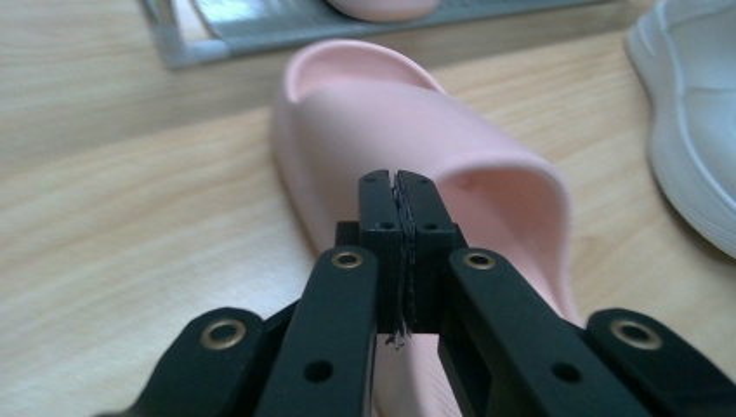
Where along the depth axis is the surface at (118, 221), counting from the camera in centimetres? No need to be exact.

17 cm.

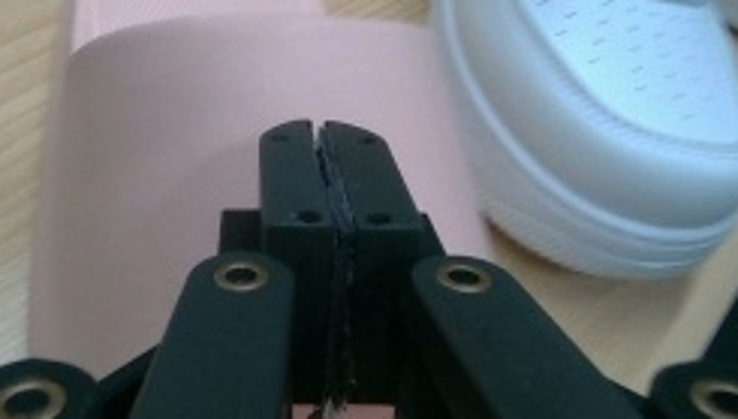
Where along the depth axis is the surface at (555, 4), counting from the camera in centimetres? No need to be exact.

20 cm.

